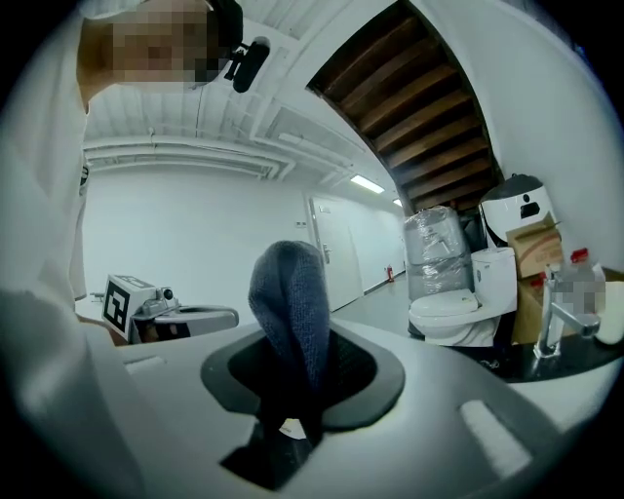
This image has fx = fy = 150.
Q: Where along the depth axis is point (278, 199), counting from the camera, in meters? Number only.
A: 2.15
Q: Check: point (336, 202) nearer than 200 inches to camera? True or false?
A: true
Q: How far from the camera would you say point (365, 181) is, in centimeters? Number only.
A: 263
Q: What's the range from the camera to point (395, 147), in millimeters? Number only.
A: 1332
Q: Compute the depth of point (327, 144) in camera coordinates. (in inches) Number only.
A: 78
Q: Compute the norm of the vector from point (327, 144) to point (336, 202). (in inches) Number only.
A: 46
